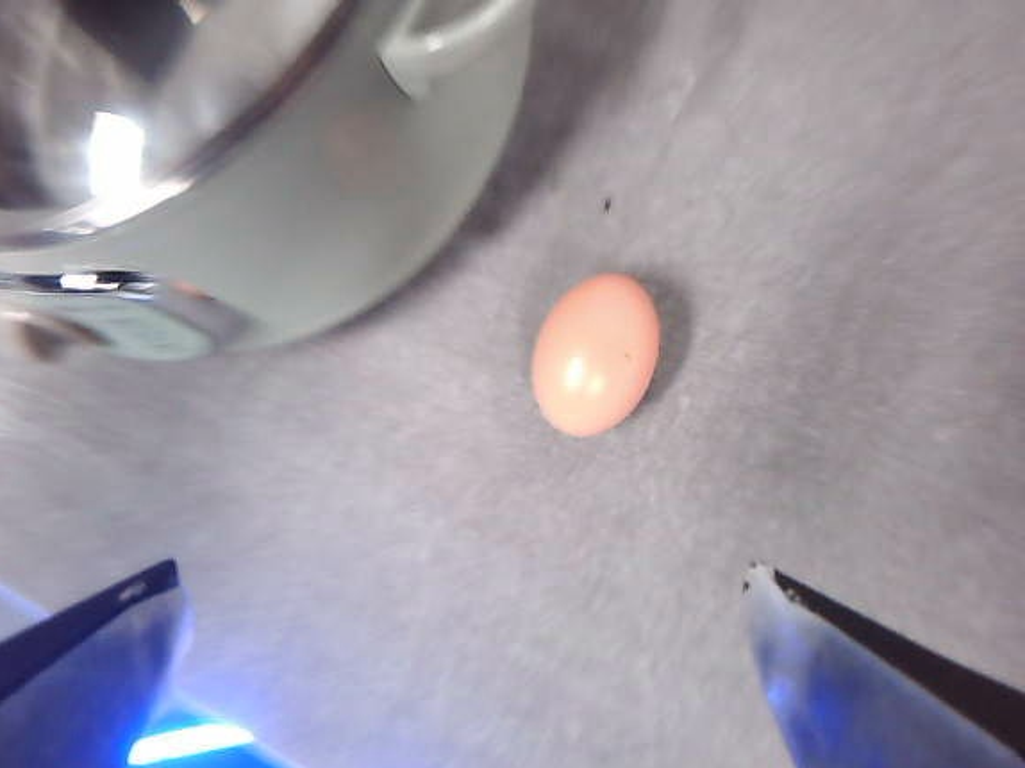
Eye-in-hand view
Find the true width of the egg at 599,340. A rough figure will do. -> 4 cm, roughly.
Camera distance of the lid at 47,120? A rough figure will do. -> Somewhere near 35 cm.
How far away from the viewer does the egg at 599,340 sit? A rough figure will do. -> Close to 27 cm.
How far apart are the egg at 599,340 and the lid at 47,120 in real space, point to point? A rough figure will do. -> Looks like 26 cm.
